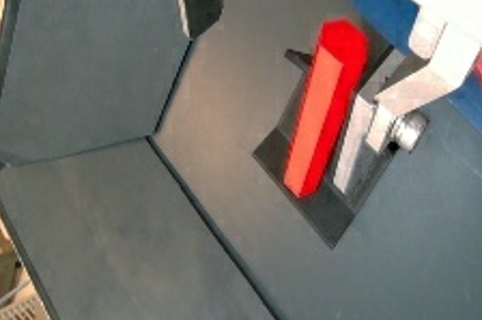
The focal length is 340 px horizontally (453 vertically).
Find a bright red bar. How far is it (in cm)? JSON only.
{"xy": [341, 52], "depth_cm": 24.9}
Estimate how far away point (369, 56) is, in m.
0.349
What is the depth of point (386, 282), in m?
0.362
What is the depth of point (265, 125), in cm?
41.7
